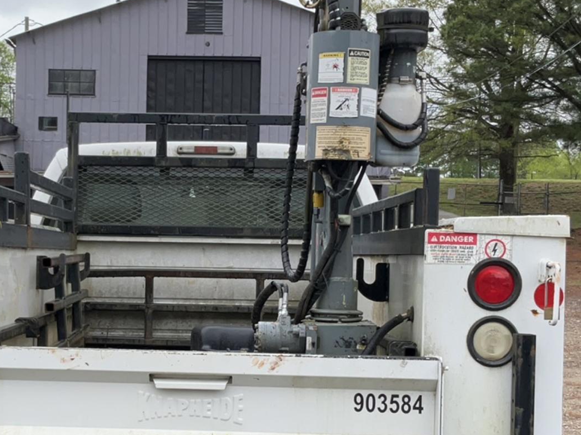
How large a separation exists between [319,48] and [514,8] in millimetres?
29494

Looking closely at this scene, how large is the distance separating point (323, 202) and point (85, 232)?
217 centimetres

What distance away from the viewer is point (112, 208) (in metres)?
5.84

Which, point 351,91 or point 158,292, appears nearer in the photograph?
point 351,91

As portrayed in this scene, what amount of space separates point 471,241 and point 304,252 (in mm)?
960

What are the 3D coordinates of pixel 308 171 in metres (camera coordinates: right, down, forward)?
(0.06, -0.17, 3.80)

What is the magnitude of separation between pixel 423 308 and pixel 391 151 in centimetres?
81

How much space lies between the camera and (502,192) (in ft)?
129

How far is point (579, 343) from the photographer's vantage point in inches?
586

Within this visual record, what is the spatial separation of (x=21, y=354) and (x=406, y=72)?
69.6 inches

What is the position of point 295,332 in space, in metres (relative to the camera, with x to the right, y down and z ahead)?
(0.02, 0.43, 3.73)

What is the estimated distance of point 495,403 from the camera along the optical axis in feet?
10.1

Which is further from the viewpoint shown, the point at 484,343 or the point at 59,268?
the point at 59,268

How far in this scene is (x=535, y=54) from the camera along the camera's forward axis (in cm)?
3353

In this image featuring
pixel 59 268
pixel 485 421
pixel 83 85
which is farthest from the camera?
pixel 83 85

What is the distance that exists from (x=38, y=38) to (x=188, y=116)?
86.0ft

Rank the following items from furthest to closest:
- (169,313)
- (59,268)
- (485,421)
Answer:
(169,313), (59,268), (485,421)

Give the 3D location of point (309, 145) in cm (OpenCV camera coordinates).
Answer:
(6, -26, 364)

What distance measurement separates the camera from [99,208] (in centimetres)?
583

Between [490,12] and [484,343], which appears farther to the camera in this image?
[490,12]

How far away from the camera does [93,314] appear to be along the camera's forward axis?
5.51m

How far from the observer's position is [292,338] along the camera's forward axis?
12.2 feet

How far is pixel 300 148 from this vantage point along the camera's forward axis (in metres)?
6.71
